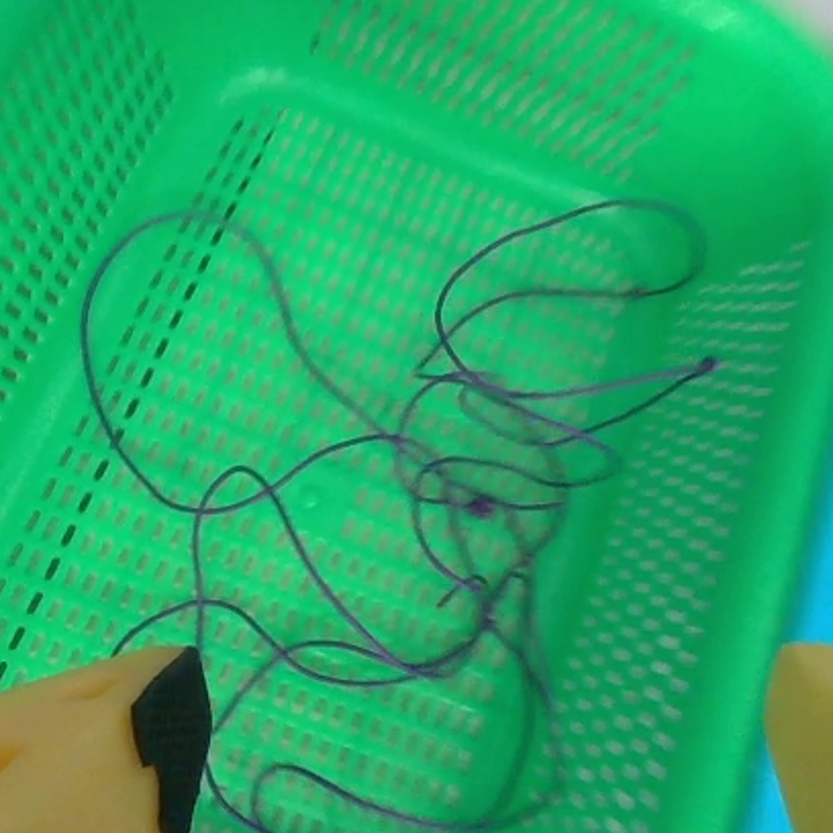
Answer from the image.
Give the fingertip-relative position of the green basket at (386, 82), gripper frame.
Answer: 3.6 centimeters to the left, 4.4 centimeters up and 25.9 centimeters forward, relative to the hand.
